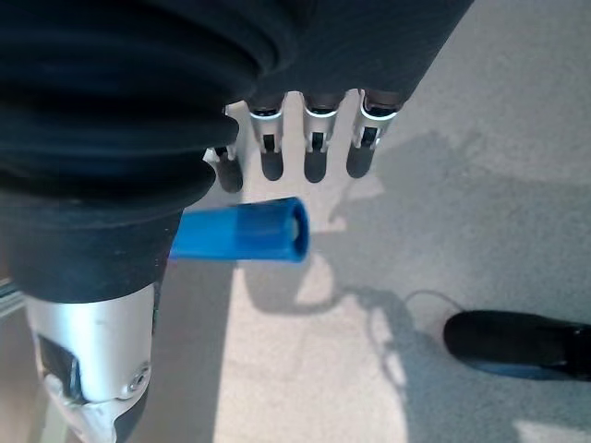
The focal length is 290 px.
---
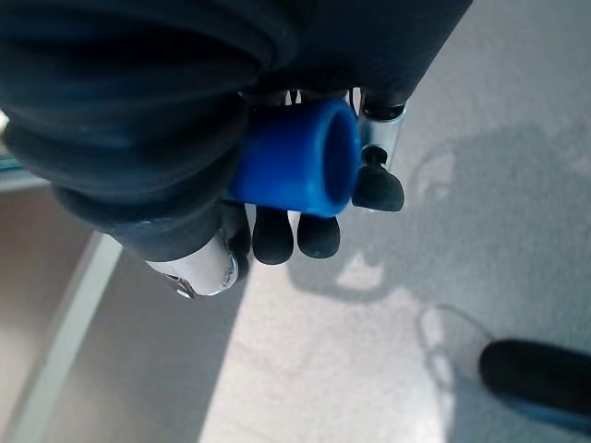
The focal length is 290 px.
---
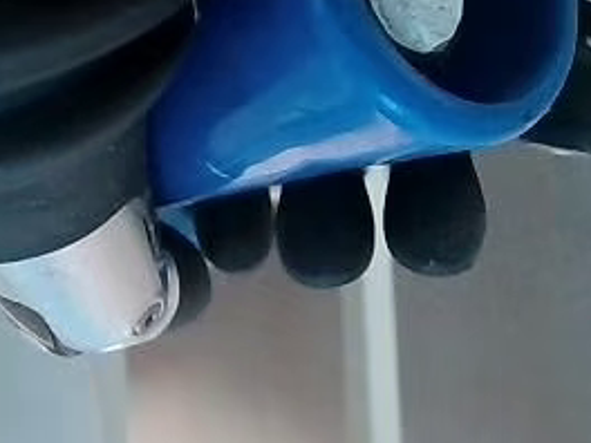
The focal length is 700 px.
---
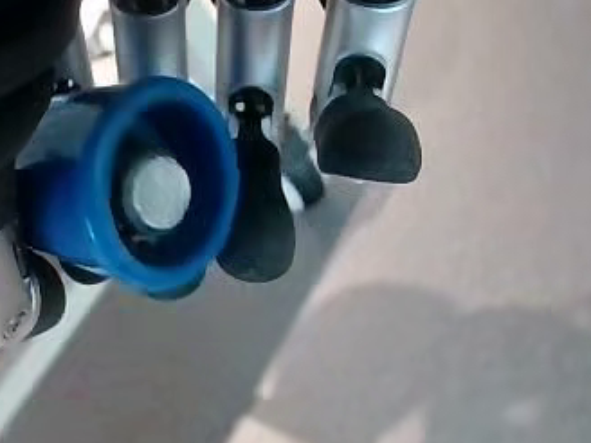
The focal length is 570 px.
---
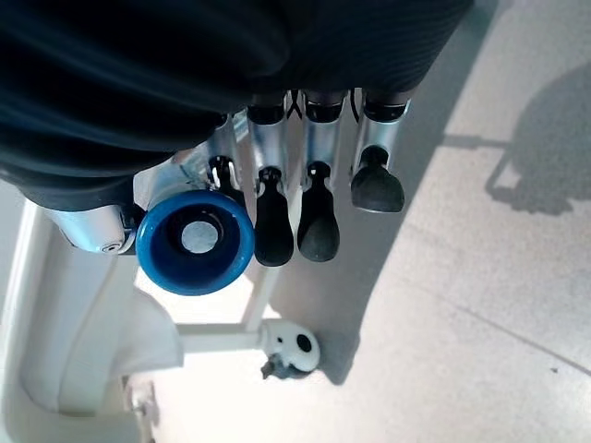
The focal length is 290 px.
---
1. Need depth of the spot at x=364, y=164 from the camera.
Around 13 centimetres.
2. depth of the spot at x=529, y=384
Around 32 centimetres.
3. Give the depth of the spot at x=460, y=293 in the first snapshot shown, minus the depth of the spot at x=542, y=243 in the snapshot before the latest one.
-13 centimetres.
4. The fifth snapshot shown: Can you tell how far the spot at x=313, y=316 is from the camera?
Around 57 centimetres.
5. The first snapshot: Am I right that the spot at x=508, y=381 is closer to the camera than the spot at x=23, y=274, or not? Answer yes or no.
No.
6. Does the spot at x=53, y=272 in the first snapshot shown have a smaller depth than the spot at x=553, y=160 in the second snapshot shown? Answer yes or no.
Yes.
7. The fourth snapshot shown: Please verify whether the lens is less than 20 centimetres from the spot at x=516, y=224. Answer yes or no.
No.
